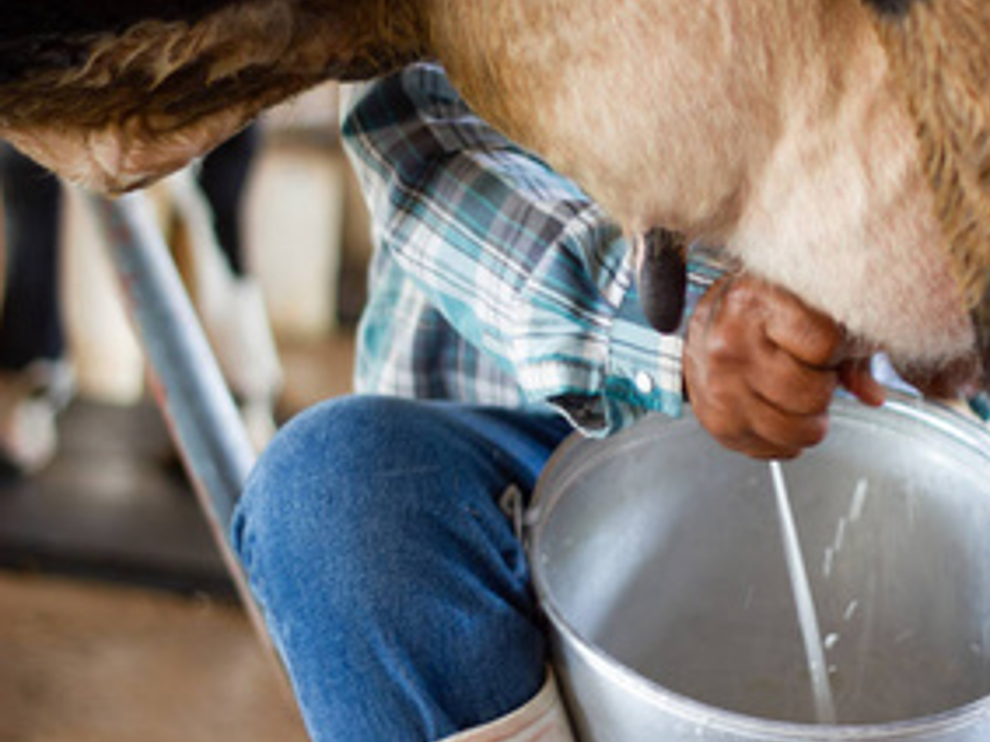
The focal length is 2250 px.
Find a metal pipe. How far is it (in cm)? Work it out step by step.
Location: (180, 369)
Edges: (120, 197), (271, 645)
Apparent size = √((271 - 120)² + (645 - 197)²) = 473 px
Real size ≈ 30.9 cm
Depth = focal length · real size / apparent size = 2250 · 30.9 / 473 = 147.0 cm
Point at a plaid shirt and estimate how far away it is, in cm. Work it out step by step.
Location: (495, 271)
Edges: (348, 92), (634, 418)
Apparent size = √((634 - 348)² + (418 - 92)²) = 434 px
Real size ≈ 26.8 cm
Depth = focal length · real size / apparent size = 2250 · 26.8 / 434 = 138.9 cm
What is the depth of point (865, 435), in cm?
147.8
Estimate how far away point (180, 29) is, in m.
1.045
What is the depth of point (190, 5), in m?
1.037
